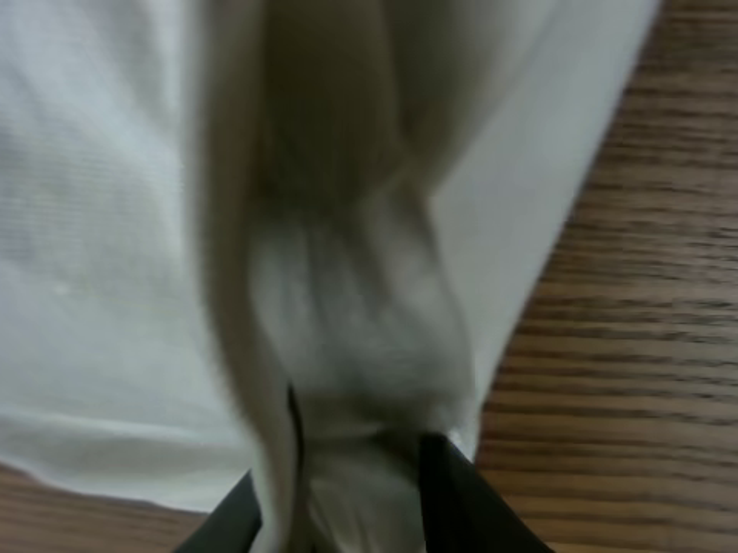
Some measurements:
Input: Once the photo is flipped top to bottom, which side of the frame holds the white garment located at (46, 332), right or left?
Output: left
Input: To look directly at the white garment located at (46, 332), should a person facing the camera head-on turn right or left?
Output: right
